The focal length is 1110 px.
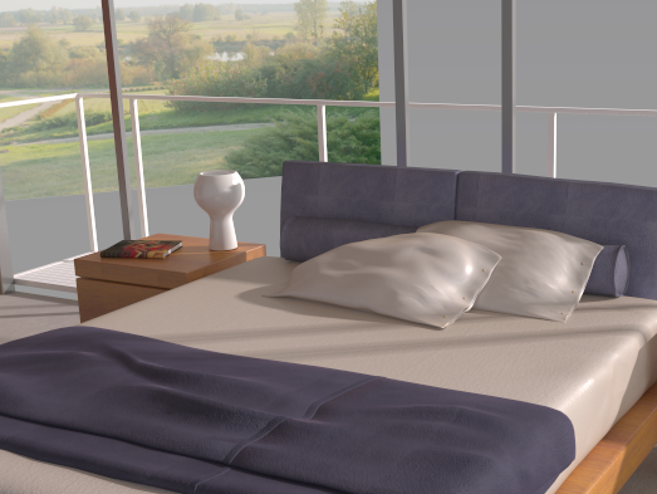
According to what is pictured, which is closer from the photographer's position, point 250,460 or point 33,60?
point 250,460

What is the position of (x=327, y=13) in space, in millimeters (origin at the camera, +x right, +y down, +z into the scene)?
(-11, -5019, 24284)

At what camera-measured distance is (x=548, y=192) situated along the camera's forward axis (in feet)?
13.8

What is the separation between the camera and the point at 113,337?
3671 mm

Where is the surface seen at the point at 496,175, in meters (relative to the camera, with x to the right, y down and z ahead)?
(0.66, -0.28, 4.33)

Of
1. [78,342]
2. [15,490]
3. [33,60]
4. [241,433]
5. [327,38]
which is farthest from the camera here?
[327,38]

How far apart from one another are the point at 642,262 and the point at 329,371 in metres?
1.40

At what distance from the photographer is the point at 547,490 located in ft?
9.31

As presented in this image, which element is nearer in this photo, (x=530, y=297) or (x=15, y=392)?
(x=15, y=392)

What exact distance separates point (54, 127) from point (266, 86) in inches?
177

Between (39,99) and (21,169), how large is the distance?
1683cm

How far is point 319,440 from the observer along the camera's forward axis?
2743mm

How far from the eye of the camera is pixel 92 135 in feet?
76.4

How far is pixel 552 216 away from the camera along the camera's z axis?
420 centimetres

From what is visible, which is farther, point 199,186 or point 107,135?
point 107,135

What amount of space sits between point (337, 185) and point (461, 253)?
2.98 ft

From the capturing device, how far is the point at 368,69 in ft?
81.5

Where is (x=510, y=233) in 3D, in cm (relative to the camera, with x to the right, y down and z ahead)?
(67, -5, 410)

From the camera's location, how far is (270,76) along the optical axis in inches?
952

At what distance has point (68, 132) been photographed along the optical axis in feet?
75.9

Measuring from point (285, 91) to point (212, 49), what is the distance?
1794mm

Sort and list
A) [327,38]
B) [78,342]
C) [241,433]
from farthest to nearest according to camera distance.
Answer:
[327,38]
[78,342]
[241,433]

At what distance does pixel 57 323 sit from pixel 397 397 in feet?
11.1
